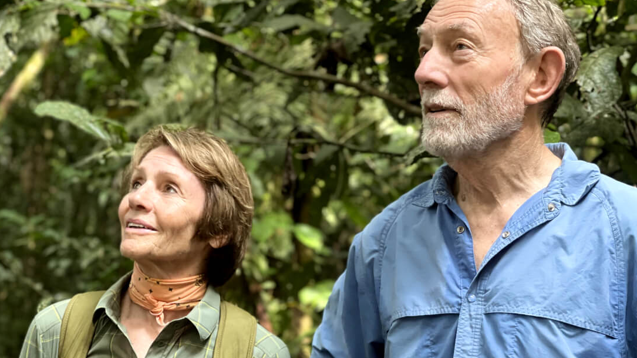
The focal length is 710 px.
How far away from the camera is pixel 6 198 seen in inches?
258

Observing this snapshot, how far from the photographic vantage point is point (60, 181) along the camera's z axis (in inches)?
220

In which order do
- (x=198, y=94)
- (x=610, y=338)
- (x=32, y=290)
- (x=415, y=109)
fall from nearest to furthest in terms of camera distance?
1. (x=610, y=338)
2. (x=415, y=109)
3. (x=198, y=94)
4. (x=32, y=290)

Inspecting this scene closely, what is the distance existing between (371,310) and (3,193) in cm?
577

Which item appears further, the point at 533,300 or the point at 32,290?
the point at 32,290

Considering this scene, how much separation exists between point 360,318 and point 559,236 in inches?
20.8

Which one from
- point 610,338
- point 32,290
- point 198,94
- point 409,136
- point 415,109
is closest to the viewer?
point 610,338

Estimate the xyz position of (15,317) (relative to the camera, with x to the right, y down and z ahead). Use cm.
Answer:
(-257, 117, 606)

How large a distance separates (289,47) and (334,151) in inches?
54.9

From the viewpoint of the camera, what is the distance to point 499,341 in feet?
4.59

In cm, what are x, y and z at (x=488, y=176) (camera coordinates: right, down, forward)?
(37, 0, 155)

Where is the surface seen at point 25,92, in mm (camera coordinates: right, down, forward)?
(-2325, -687, 5637)

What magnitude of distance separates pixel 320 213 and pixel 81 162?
0.95m

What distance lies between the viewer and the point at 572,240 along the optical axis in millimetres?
1419

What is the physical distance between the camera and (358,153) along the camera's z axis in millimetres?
3072

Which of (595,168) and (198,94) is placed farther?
(198,94)

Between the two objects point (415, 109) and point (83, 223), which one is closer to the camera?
point (415, 109)

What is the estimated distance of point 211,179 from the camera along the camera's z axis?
5.93ft

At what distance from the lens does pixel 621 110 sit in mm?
1976

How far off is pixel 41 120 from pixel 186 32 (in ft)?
12.2

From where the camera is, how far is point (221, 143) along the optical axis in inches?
74.3

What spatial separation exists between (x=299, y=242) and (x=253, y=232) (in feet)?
1.34

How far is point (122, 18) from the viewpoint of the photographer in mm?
2502
